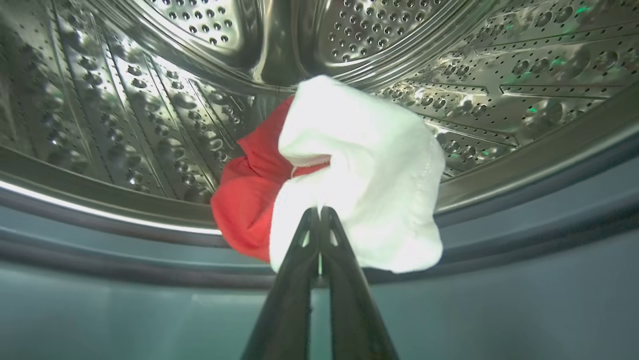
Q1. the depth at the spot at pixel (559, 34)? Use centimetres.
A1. About 19.5 cm

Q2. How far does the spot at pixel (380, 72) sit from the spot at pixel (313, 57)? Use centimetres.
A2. About 9.6 cm

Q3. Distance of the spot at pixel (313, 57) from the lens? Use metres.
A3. About 0.330 m

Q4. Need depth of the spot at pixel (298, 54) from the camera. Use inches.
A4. About 12.8 in

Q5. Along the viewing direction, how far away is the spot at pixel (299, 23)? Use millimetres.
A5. About 300 mm

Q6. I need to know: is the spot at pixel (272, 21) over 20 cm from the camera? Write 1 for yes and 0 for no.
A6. 1

